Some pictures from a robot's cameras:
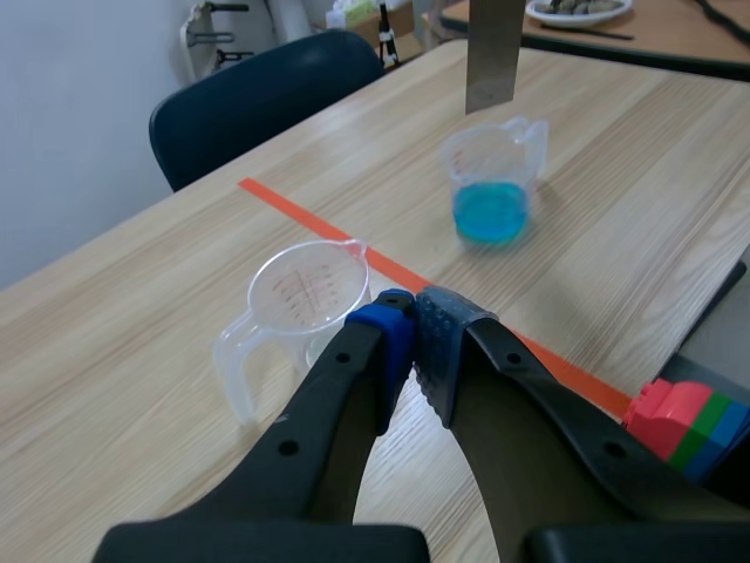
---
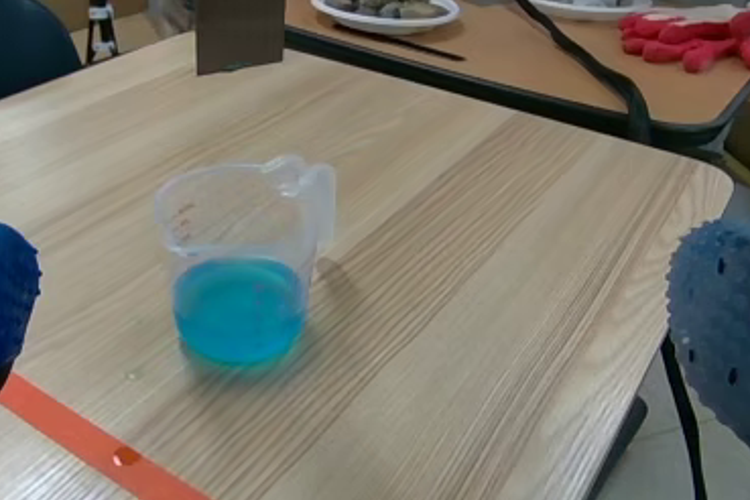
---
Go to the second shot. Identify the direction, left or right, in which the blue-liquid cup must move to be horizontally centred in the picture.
Right.
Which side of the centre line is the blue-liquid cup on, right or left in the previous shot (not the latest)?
Right.
